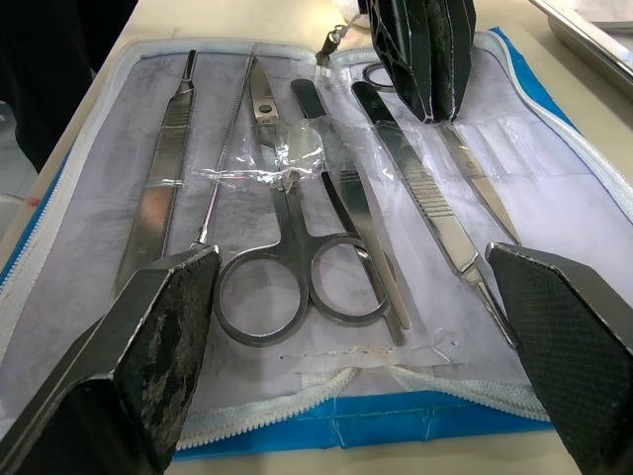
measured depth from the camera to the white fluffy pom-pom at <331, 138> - not visible
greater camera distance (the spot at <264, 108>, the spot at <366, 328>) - the spot at <264, 108>
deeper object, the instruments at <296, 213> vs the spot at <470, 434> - the instruments at <296, 213>
